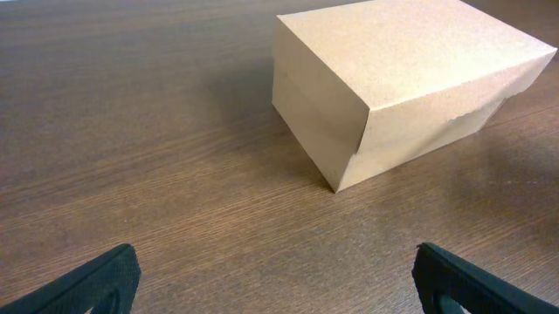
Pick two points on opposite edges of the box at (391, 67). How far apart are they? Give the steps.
Physical span ≈ 22.3 cm
Edge pixels: (281, 115), (499, 21)
Span in pixels = √((499 − 281)² + (115 − 21)²) = 237 px
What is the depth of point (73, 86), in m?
0.324
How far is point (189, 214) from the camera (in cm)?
23.5
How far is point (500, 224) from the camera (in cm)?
24.7
